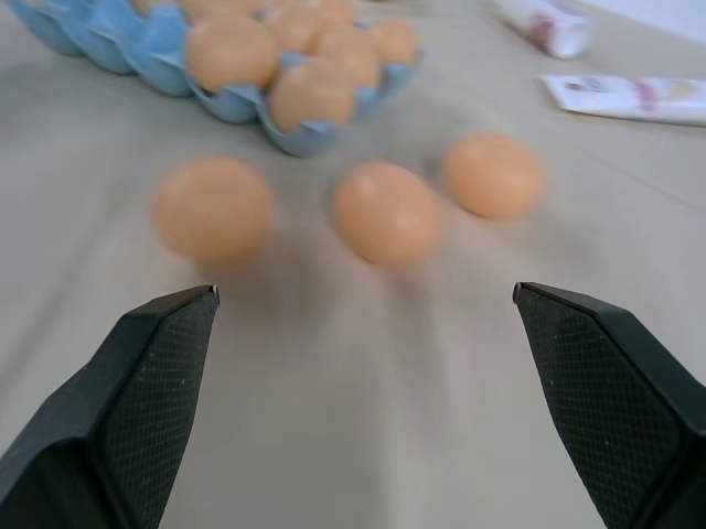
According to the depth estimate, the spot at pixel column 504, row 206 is 19.6 cm from the camera.
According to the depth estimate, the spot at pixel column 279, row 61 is 22.2 cm from the camera.
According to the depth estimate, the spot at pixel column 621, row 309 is 7.6 cm from the camera.
